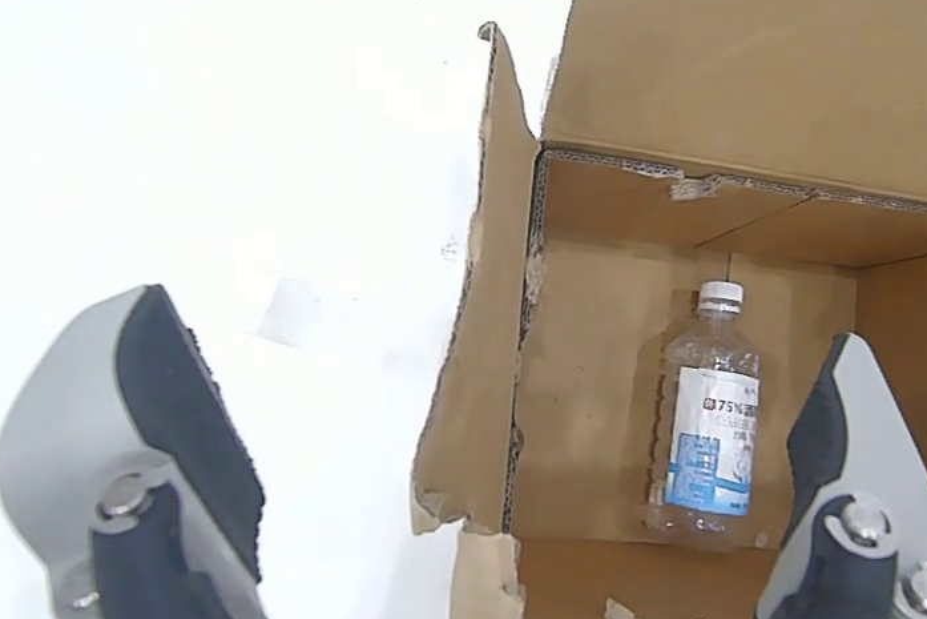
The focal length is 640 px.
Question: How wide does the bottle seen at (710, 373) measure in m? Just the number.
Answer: 0.065

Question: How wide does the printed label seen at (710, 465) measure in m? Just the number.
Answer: 0.053

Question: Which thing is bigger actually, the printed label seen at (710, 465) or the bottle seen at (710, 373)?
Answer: bottle

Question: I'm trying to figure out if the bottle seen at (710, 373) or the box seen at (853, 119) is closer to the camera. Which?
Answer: box

